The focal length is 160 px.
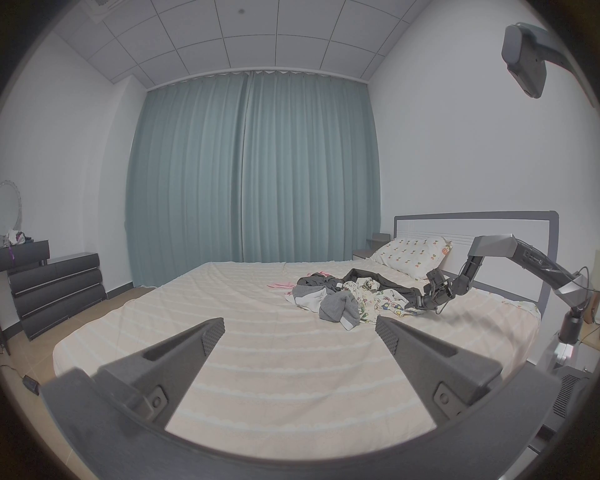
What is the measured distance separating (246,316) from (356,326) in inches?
16.56

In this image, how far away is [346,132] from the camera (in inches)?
69.24

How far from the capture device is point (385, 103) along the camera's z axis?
4.775 feet

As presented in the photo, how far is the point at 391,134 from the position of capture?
1493mm

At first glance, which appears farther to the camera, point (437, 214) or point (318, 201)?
point (318, 201)

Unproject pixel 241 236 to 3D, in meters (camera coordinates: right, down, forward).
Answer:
(-0.626, -0.034, 1.708)

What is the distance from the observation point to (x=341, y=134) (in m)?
1.754

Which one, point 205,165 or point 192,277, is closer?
point 192,277

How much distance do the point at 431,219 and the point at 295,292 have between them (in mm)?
1219

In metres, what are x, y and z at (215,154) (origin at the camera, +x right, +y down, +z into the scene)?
(-0.946, -0.965, 1.586)

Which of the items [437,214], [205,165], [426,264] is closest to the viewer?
[426,264]

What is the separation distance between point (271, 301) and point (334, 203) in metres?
1.408

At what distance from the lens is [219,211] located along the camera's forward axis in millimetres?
1662

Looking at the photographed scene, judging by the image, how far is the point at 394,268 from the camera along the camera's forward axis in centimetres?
113.8

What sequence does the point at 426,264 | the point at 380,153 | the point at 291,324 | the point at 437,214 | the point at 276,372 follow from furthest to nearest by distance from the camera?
the point at 380,153 → the point at 437,214 → the point at 426,264 → the point at 291,324 → the point at 276,372

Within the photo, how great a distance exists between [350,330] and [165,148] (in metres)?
2.523

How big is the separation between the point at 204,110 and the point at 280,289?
2249mm

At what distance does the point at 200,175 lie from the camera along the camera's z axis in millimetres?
1589

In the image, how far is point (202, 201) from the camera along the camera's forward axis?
5.337 feet

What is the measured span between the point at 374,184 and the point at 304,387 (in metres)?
2.101

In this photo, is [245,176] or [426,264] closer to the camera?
[426,264]

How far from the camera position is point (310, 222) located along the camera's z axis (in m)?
1.809

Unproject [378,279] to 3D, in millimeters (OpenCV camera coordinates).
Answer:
(410, 205, 768)
